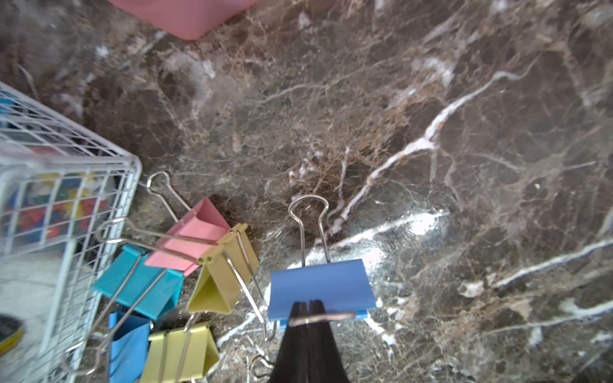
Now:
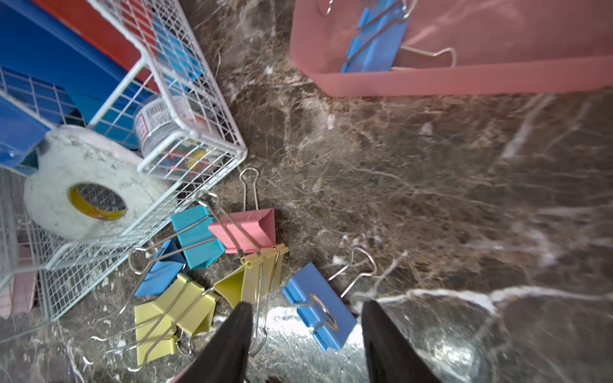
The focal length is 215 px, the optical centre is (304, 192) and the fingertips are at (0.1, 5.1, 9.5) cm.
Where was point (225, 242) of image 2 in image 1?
[178, 266]
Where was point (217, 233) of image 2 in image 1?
[161, 262]
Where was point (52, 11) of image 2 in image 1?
out of view
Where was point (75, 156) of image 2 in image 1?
out of view
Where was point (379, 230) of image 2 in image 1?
[316, 145]
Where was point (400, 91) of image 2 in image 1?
out of view
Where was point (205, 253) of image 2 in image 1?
[163, 293]
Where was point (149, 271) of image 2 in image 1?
[111, 361]
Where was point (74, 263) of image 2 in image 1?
out of view
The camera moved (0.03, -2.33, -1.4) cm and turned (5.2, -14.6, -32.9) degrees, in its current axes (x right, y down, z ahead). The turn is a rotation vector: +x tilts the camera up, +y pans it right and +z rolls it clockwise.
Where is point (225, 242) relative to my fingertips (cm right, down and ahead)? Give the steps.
Same point in image 1: (178, 266)
Lens distortion: small
Without the rotation = (178, 266) rotated by (-5.2, 14.6, 32.9) degrees = (217, 218)
Shift in y = 218 - 242 = -24 px
Pixels from centre = 218 - 192 = 26 px
Depth = (focal length × move down - pixels from centre × move ahead) / shift = (215 × (-2.33) - 26 × (-1.4)) / (-24) = (-500.95 - (-36.4)) / (-24) = -464.55 / (-24) = 19.4 cm
Right of the camera ≈ -7.1 cm
Down from the camera ≈ 4.3 cm
Offset = (right, down, depth) - fingertips = (-7.1, 4.3, 19.4) - (0.1, 5.1, 9.5) = (-7.2, -0.8, 9.9) cm
If I closed now, would that point be between the fingertips? no
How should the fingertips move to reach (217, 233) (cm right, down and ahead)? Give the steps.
Same point in image 1: (161, 262)
Lens distortion: small
Without the rotation = (161, 262) rotated by (-5.2, 14.6, 32.9) degrees = (209, 207)
Shift in y = 207 - 233 = -26 px
Pixels from centre = 207 - 192 = 15 px
Depth = (focal length × move down - pixels from centre × move ahead) / shift = (215 × (-2.33) - 15 × (-1.4)) / (-26) = (-500.95 - (-21)) / (-26) = -479.95 / (-26) = 18.5 cm
Right of the camera ≈ -7.5 cm
Down from the camera ≈ 3.3 cm
Offset = (right, down, depth) - fingertips = (-7.5, 3.3, 18.5) - (0.1, 5.1, 9.5) = (-7.6, -1.8, 9.0) cm
If I closed now, would that point be between the fingertips? no
